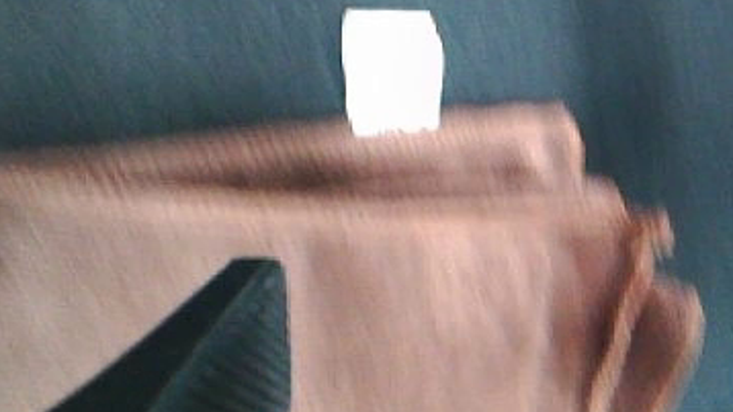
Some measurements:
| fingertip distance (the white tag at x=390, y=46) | 144 millimeters |
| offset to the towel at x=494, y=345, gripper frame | 4 millimeters left, then 98 millimeters down, then 130 millimeters forward |
